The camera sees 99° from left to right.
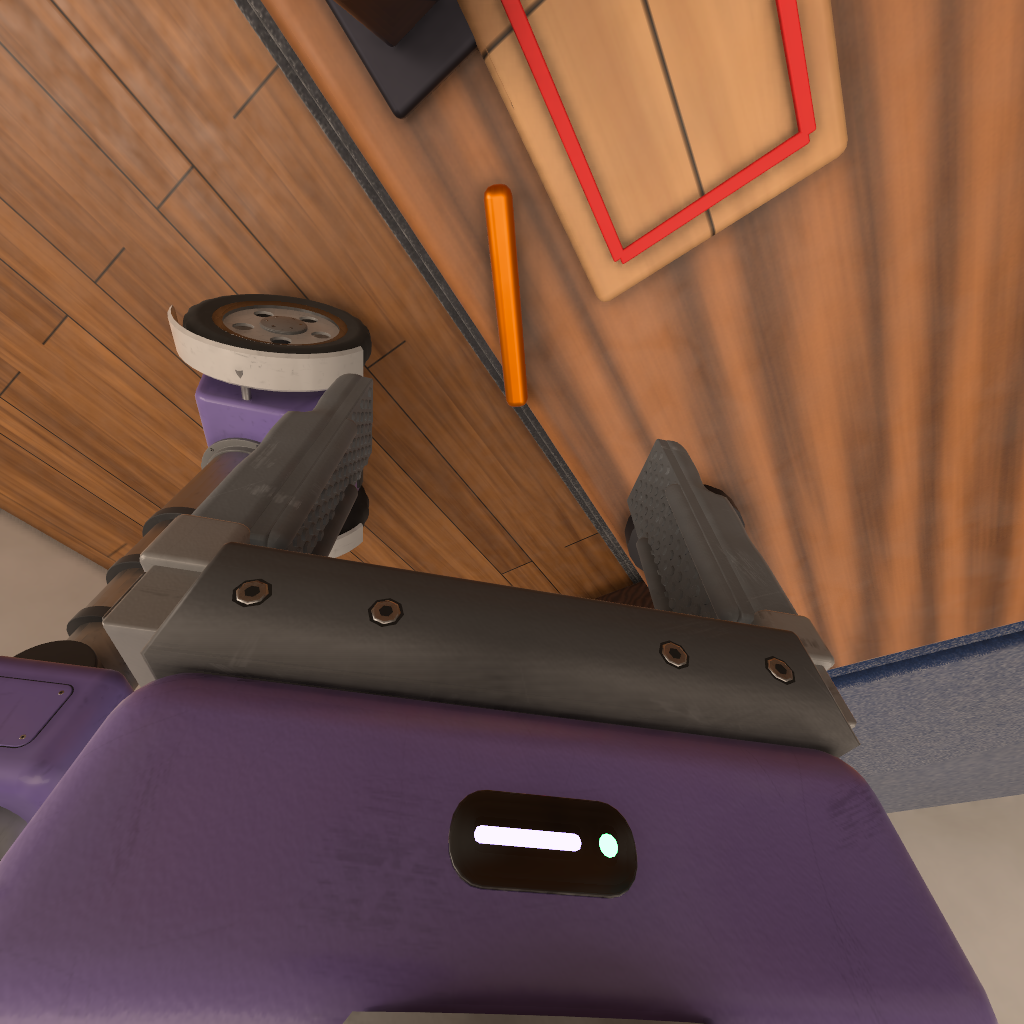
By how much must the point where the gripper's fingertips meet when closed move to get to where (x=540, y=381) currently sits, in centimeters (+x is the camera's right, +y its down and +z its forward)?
(2.1, -7.1, 16.4)

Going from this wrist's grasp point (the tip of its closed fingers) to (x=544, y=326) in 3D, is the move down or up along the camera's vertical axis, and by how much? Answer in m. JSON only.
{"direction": "up", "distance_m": 0.101}

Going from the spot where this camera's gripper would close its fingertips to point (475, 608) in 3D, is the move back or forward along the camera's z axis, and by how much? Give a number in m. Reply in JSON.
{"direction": "back", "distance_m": 0.087}

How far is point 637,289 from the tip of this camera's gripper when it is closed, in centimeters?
18.9

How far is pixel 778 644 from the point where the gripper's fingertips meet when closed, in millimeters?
102

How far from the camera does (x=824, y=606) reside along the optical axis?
46.7 centimetres

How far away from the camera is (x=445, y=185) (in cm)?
24.5

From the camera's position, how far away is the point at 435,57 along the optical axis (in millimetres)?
206

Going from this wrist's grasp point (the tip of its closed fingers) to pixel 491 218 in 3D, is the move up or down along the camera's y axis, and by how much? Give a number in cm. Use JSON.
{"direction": "up", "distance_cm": 14.0}

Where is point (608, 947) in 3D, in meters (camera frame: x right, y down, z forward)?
(0.009, 0.039, 0.039)

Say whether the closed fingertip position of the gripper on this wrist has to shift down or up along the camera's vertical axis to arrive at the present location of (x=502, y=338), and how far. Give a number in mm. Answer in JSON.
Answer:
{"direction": "up", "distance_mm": 89}

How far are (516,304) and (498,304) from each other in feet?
0.037

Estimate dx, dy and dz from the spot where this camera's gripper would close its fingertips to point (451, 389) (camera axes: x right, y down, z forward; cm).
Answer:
(-15.9, -29.8, 99.1)

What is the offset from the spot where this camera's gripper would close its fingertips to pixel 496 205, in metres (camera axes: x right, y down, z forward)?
(-0.008, -0.144, 0.086)

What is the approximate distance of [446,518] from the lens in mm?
1423

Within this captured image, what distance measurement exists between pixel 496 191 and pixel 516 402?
0.122 m

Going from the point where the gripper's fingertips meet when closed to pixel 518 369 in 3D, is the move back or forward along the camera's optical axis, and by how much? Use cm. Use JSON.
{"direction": "forward", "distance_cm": 14.3}

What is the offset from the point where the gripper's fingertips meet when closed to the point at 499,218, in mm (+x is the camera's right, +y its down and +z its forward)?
(-7, -139, 89)

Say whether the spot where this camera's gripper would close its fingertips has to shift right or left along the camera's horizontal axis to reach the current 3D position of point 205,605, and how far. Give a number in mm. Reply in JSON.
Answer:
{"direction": "left", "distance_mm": 39}
